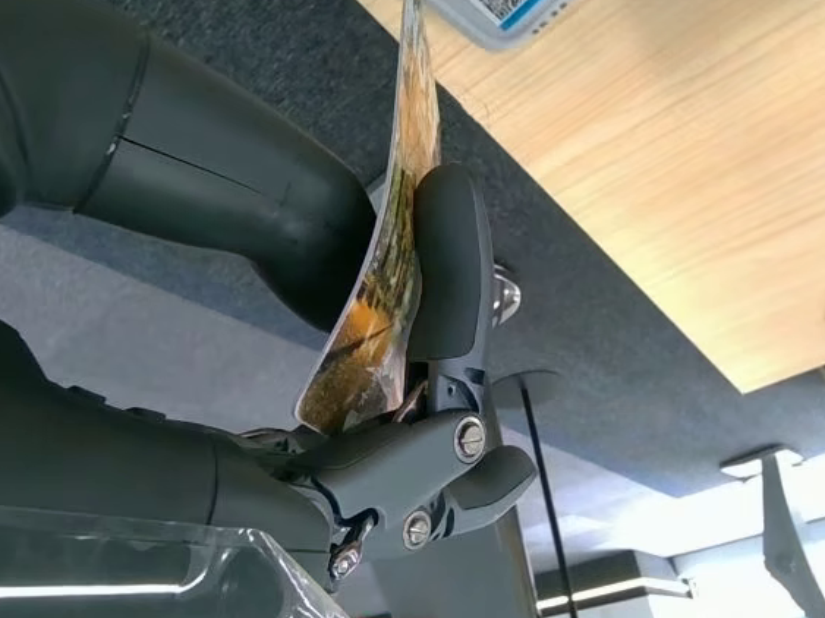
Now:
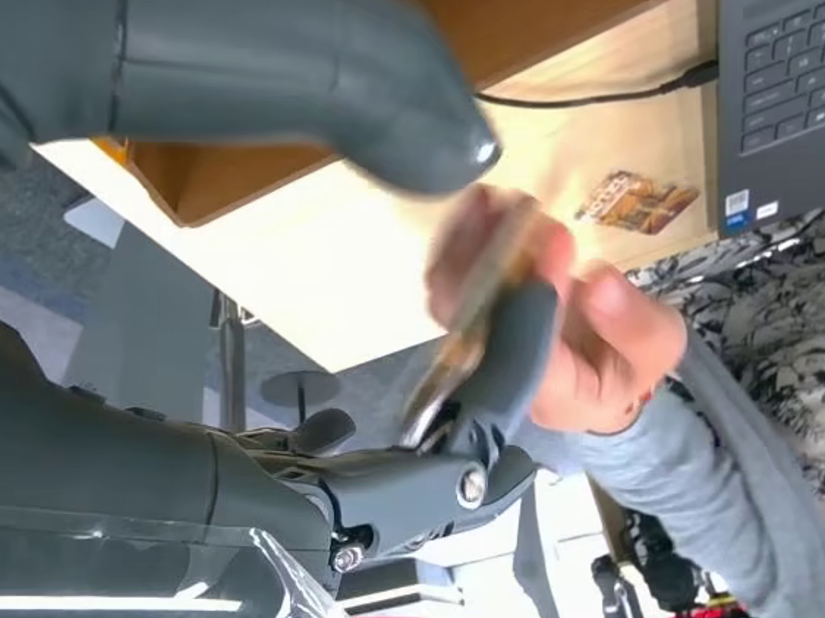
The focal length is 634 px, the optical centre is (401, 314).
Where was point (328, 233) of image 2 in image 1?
out of view
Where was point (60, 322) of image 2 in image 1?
[298, 350]
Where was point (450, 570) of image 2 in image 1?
[672, 560]
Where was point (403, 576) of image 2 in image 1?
[622, 569]
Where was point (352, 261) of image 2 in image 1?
out of view
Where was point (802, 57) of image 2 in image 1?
out of view
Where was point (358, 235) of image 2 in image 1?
out of view
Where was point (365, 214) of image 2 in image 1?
out of view
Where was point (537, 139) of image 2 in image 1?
out of view
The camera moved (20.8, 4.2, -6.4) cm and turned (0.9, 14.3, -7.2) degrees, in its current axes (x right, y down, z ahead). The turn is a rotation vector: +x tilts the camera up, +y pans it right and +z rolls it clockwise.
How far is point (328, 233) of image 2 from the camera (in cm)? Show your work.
Same point in image 1: out of view, so can't triangulate
Depth by eye ≈ 46.6 cm
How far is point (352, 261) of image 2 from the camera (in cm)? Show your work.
Same point in image 1: out of view, so can't triangulate
Depth by eye ≈ 49.7 cm
